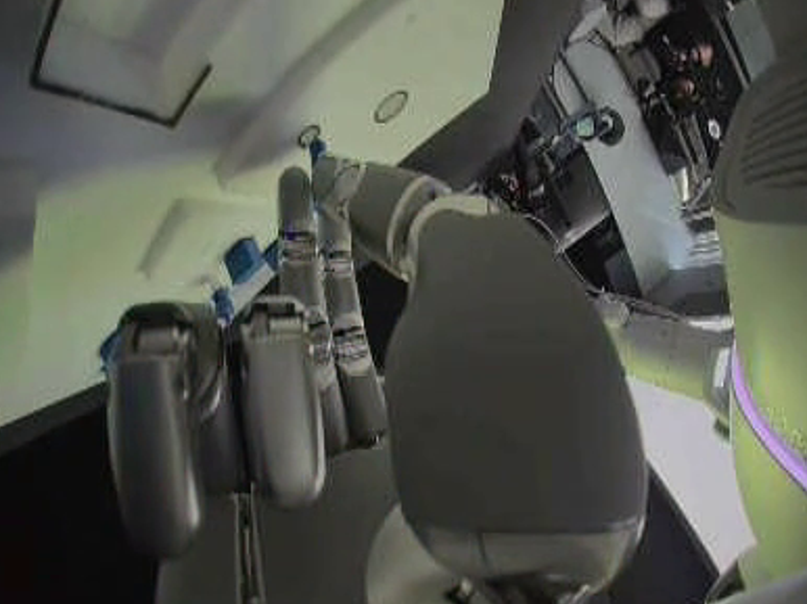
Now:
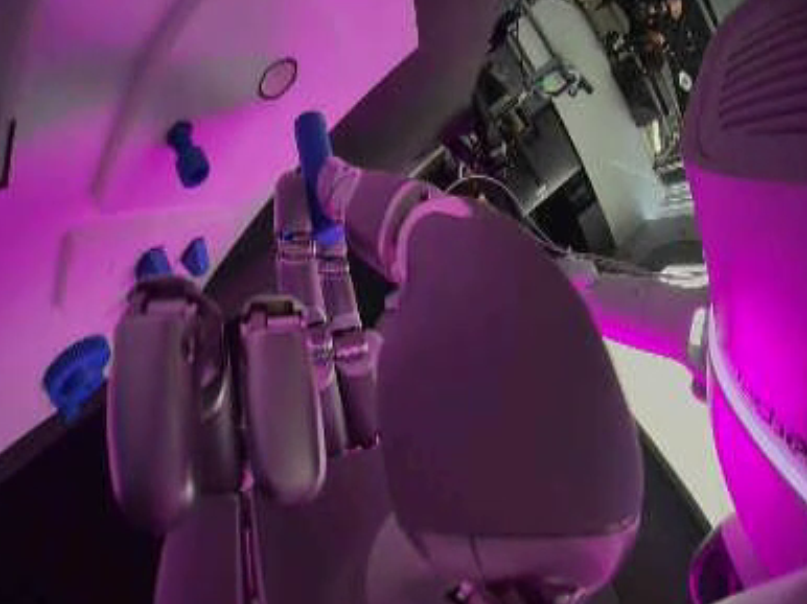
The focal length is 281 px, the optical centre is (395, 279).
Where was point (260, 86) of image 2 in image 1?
[377, 111]
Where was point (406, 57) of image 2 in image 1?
[478, 99]
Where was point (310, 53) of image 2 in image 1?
[419, 88]
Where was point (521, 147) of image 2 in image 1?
[553, 189]
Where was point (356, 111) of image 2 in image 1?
[429, 144]
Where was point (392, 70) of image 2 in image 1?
[464, 111]
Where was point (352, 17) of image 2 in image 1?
[452, 64]
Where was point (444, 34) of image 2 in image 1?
[508, 83]
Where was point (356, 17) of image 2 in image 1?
[454, 65]
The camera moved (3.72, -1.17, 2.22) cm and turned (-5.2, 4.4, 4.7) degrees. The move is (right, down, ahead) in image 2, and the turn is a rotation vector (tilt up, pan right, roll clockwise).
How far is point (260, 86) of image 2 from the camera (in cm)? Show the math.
In image 1: (377, 111)
Lens distortion: too large to triangulate
Depth ≈ 11.5 cm
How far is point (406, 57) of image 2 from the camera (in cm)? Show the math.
In image 1: (478, 99)
Lens distortion: too large to triangulate
Depth ≈ 20.5 cm
